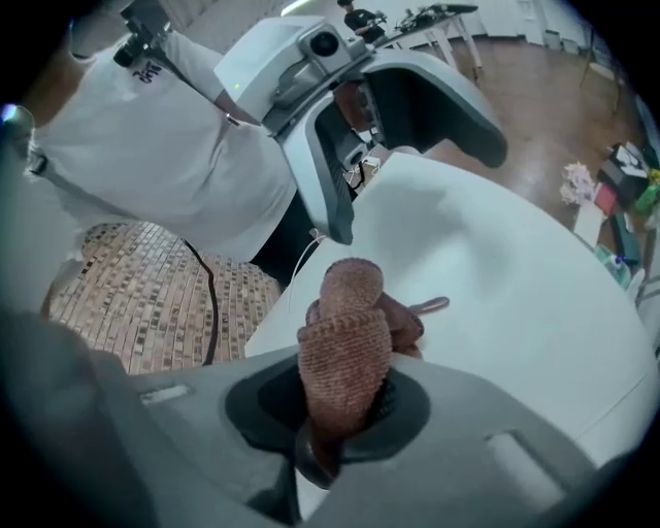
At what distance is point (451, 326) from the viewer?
0.122m

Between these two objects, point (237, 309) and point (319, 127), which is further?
point (237, 309)

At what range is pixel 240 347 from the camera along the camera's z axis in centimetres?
95.3

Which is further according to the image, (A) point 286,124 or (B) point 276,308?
(B) point 276,308

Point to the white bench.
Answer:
(516, 298)

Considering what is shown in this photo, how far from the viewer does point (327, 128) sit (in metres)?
0.093

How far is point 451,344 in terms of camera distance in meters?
0.115

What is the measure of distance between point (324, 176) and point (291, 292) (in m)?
0.275

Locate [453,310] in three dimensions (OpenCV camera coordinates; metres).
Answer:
(0.118, 0.043, 0.127)

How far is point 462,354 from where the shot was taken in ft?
0.344

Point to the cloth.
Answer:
(347,361)

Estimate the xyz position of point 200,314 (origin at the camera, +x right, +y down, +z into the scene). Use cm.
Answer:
(-94.9, 34.2, 91.0)

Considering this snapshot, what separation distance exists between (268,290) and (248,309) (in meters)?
0.387

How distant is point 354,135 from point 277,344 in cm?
37.8

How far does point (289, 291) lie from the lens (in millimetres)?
331

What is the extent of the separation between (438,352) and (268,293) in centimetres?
165.4

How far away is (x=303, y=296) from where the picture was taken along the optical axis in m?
0.298

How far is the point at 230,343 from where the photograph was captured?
918 mm

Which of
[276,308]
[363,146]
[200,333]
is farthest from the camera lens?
[200,333]
